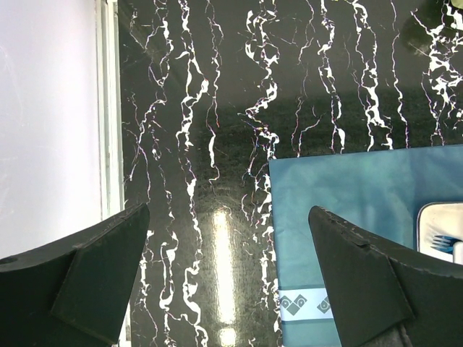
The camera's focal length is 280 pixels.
1. sideways offset the blue fork seen at column 443, row 242 vs gripper
[cm] Format: JSON Positive means right.
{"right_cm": 28.7}
2. Please estimate how far the blue fork seen at column 443, row 242 lies ahead of the gripper tips along its pointing axis. [cm] Format: JSON
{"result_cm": 9.6}
